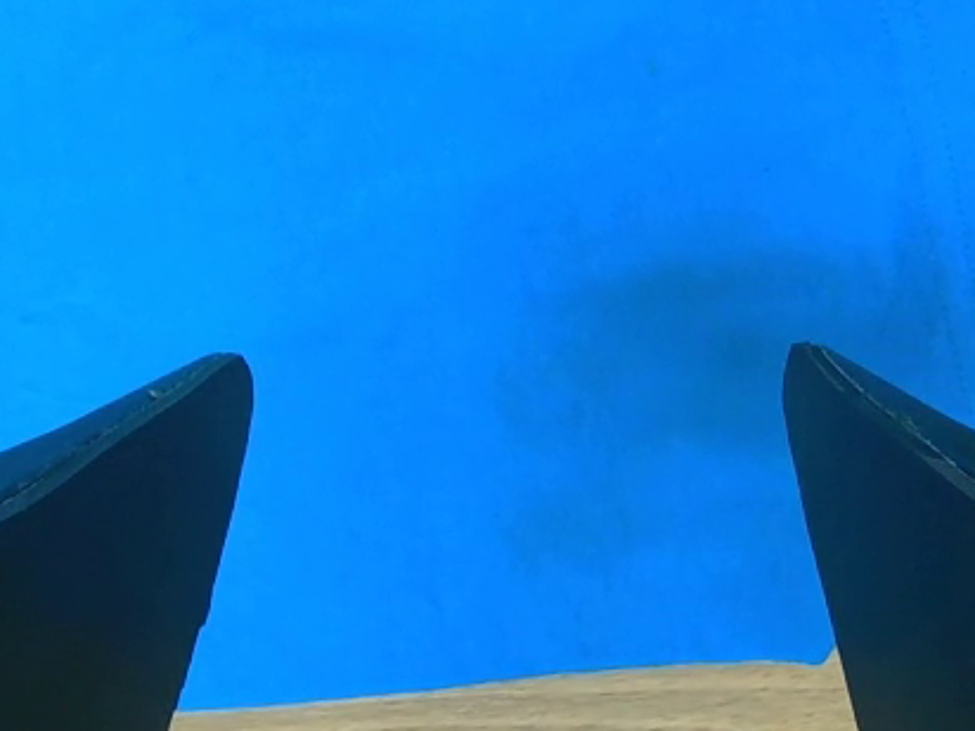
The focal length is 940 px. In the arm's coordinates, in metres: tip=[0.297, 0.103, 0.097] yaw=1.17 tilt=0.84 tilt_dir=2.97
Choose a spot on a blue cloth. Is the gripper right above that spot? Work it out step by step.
Blue cloth: at (498, 55)
Going straight down, the gripper lands at: (602, 313)
Gap right in the image ≈ -0.024 m
Gap up in the image ≈ 0.061 m
Image right, in the arm's axes = (cos(yaw), sin(yaw)) = (cos(1.17), sin(1.17)) = (0.390, 0.921)
Image up, in the arm's axes = (-sin(yaw), cos(yaw)) = (-0.921, 0.390)
Move = gap right * image right + gap up * image up = -0.024 * (0.390, 0.921) + 0.061 * (-0.921, 0.390) = (-0.066, 0.002) m
New position = tip + move = (0.297, 0.103) + (-0.066, 0.002) = (0.231, 0.105) m
Length of the move = sqrt((-0.066)^2 + 0.002^2) = 0.066 m
Lined up (within 0.02 m)? 0.066 >= 0.02, so no
